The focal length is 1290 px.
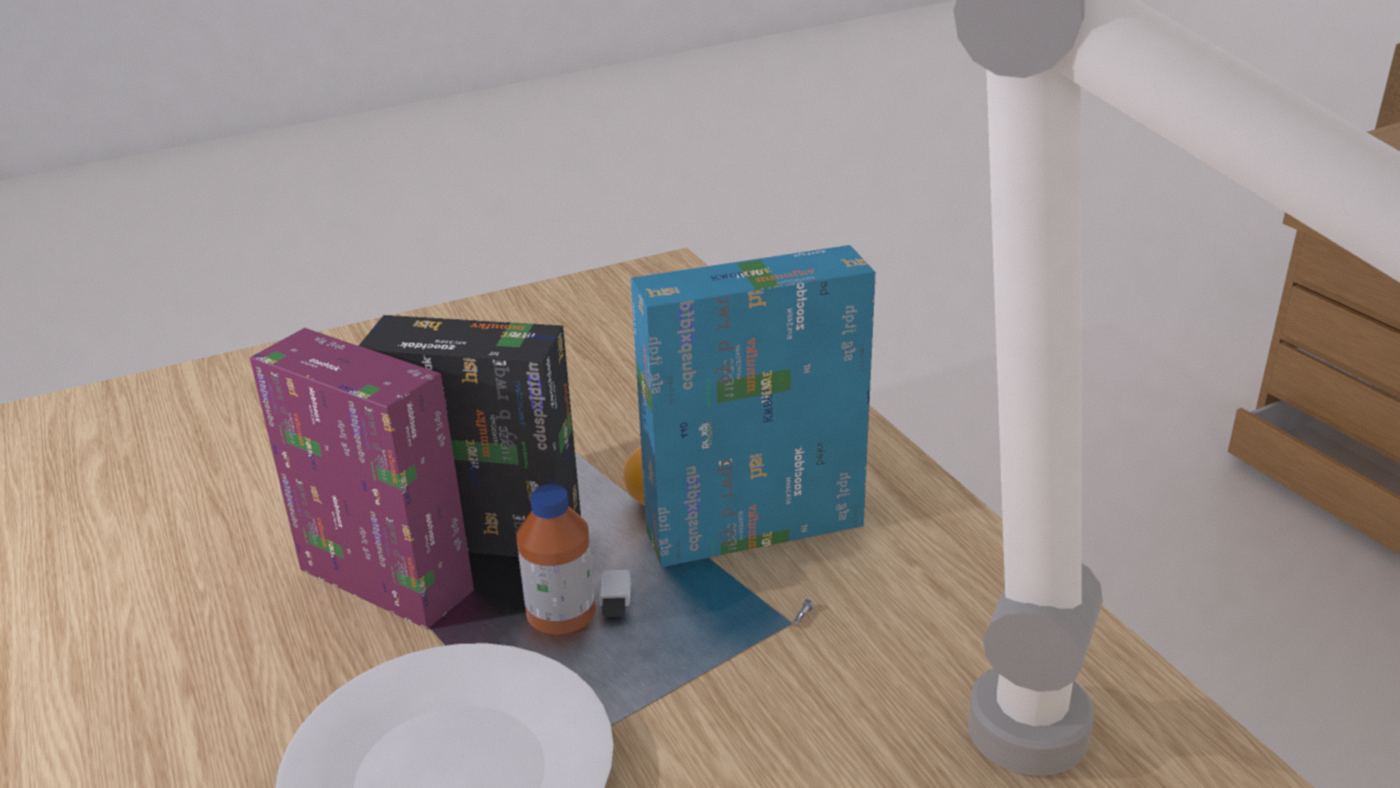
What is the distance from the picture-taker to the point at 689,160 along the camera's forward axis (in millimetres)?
3831

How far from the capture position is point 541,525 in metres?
1.056

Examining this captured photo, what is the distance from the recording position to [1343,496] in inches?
87.15

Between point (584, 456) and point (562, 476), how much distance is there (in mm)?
175

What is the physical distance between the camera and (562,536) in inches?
41.61

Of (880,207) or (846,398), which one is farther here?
(880,207)

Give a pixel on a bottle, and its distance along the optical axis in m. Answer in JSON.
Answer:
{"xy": [556, 564], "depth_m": 1.060}

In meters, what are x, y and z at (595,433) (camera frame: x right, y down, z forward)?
(-0.111, 0.042, 1.369)

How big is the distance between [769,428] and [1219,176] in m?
2.918

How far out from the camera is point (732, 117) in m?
4.145

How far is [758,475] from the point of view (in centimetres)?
114.9

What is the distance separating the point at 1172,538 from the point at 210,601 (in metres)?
1.654

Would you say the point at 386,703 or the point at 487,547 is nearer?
the point at 386,703

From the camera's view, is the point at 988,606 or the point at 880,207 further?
the point at 880,207

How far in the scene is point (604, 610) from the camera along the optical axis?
1.107 m

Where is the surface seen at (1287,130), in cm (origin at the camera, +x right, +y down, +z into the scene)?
(29.5, -13.2, 64.8)

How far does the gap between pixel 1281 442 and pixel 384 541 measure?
1782 millimetres

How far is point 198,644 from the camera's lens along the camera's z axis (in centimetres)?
110.2
